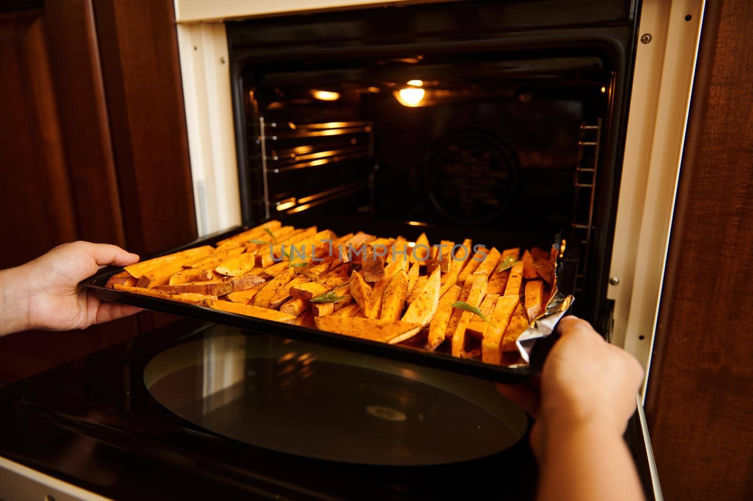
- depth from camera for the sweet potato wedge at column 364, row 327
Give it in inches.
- 19.8 inches
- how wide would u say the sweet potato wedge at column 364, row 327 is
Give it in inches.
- 0.6 inches
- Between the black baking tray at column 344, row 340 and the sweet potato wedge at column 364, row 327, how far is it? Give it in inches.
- 0.8 inches
